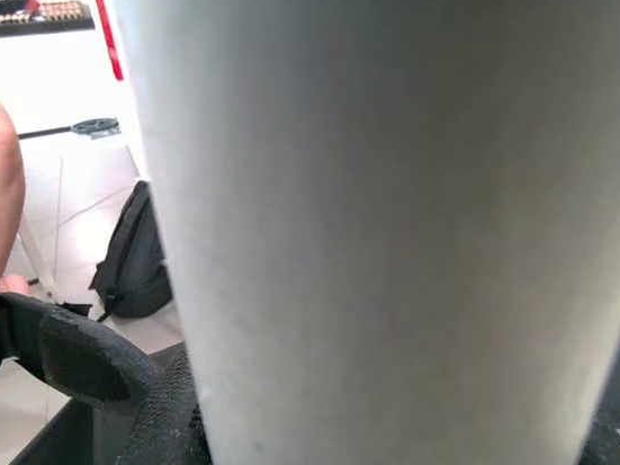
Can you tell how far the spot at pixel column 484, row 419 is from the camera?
0.053 m.
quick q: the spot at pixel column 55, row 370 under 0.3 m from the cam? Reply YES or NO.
YES.
